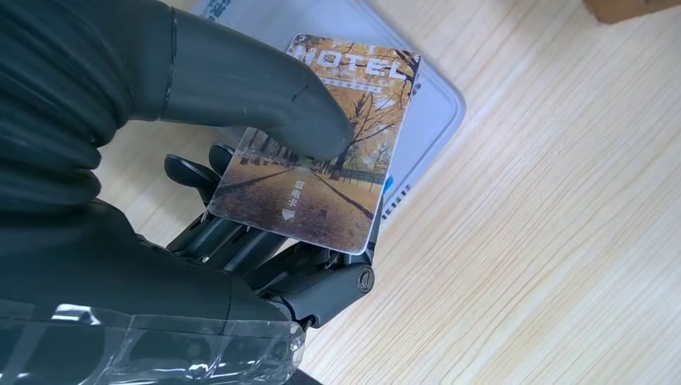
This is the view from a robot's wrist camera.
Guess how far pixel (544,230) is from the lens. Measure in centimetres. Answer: 21.6
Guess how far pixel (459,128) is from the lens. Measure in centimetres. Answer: 19.4
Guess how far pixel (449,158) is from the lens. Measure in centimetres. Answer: 19.7
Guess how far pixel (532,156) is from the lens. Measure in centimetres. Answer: 20.4
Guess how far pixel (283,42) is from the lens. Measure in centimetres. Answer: 17.3
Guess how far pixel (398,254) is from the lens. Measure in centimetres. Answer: 20.4
